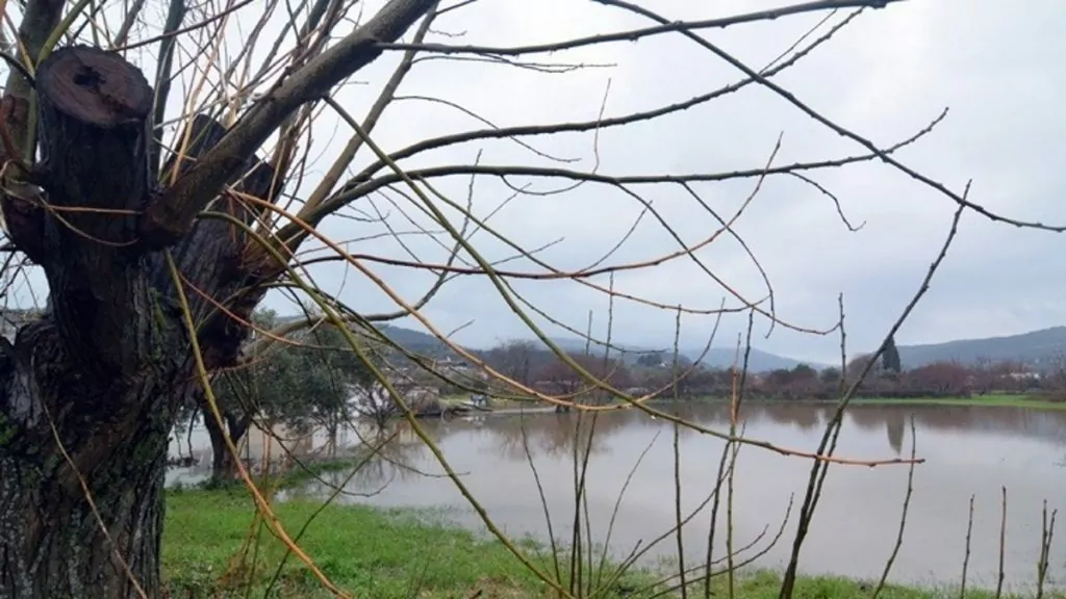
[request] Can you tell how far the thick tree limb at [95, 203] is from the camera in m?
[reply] 2.01 metres
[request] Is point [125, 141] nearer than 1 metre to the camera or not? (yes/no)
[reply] no
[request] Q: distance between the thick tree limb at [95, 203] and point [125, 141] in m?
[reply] 0.15 metres
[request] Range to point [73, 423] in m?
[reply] 2.21 metres
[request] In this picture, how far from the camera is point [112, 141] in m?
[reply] 1.97 metres
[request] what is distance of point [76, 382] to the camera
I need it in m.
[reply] 2.20 metres
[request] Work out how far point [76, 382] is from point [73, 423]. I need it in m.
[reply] 0.10 metres
